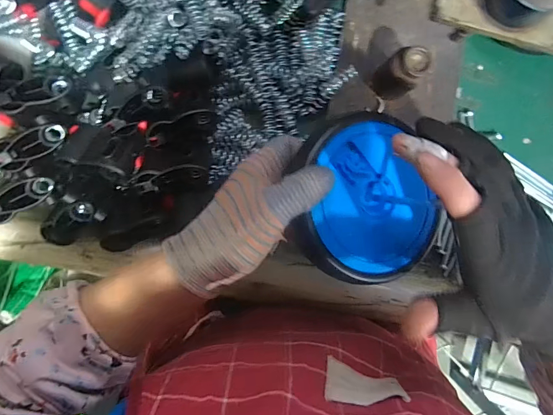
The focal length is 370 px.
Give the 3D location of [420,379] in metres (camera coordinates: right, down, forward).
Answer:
(0.121, 0.142, 0.309)

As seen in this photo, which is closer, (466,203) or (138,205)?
(466,203)

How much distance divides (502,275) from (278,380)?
0.524ft

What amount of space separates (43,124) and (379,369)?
36.0cm

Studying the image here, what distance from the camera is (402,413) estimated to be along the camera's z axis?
0.257 m

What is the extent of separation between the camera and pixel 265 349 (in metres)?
0.293

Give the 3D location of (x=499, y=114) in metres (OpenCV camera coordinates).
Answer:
(0.270, -0.113, 0.421)

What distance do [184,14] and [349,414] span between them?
35.3cm

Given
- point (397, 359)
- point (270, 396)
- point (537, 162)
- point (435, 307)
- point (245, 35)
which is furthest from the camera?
point (537, 162)

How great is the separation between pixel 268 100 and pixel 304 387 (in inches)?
10.47

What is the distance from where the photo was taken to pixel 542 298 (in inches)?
8.54

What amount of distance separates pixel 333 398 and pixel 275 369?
0.046m

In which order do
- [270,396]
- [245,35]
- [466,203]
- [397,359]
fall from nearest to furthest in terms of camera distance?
[466,203] → [270,396] → [397,359] → [245,35]

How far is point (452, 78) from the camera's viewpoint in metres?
0.394

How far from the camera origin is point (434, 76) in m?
0.390

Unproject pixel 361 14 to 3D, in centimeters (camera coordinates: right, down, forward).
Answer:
(9.4, -21.3, 38.6)

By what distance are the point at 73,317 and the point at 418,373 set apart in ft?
0.893

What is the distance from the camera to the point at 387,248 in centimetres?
28.3

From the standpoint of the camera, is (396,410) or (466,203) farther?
(396,410)

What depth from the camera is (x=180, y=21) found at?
13.13 inches

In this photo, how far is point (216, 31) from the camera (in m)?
0.353

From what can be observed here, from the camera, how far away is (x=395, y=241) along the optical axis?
11.22 inches

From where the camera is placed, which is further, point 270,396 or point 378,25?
point 378,25
